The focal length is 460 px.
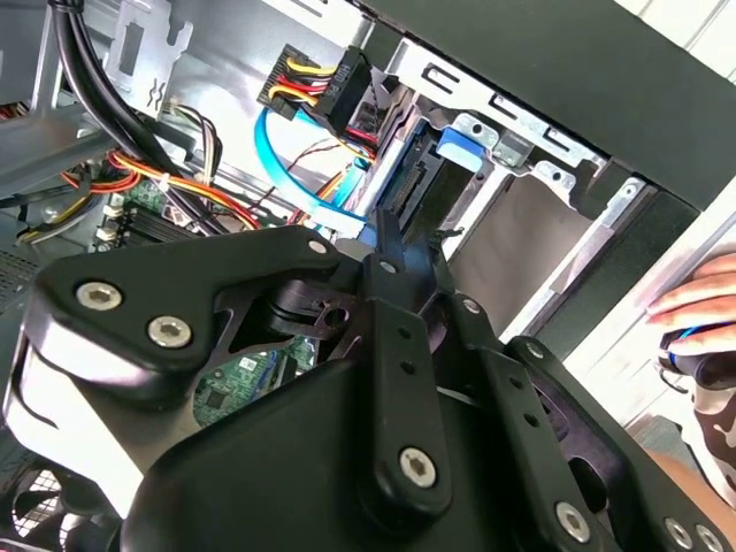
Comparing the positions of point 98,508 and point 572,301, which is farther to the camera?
point 98,508

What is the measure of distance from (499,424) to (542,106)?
0.107m

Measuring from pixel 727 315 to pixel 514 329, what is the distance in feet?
0.817

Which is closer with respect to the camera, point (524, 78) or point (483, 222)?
point (524, 78)

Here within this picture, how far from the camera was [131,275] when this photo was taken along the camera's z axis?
0.249 feet

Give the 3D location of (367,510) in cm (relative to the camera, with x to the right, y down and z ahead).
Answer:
(0.0, 3.2, 6.1)

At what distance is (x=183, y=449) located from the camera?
59mm

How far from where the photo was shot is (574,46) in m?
0.136

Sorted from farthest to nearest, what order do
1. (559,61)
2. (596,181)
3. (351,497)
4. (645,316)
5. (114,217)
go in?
1. (645,316)
2. (114,217)
3. (596,181)
4. (559,61)
5. (351,497)

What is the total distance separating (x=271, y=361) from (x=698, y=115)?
32.9 cm

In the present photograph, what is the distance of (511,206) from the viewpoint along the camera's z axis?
0.978ft

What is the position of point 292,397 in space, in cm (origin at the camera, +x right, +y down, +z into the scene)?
(-1.2, 2.0, 7.4)

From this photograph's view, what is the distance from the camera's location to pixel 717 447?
0.502 m

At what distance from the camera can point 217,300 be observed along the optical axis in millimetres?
84

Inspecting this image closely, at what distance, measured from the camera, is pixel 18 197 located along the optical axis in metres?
0.338

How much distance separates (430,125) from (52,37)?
6.58 inches

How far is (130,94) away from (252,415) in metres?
0.251

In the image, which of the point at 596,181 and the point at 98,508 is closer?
the point at 596,181

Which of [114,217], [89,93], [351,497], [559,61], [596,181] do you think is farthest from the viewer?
[114,217]

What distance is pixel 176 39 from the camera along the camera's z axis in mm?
241

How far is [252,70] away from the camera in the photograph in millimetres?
302

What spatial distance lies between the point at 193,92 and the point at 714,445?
24.70 inches

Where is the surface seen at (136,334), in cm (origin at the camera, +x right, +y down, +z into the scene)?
(-3.4, 0.9, 6.6)
